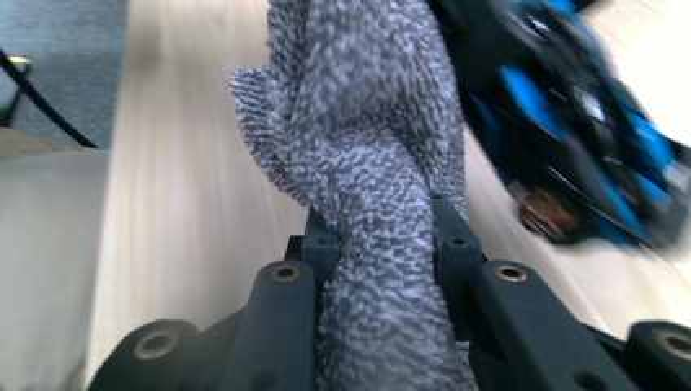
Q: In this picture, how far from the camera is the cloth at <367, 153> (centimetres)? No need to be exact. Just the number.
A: 9
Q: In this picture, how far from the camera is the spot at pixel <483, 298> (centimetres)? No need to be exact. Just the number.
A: 7
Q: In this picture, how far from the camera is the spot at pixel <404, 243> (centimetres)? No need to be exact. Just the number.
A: 8
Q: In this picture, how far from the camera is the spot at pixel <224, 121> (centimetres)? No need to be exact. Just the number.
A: 23
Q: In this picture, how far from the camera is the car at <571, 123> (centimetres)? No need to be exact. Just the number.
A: 11
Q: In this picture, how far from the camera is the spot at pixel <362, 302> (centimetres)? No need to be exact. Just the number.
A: 7
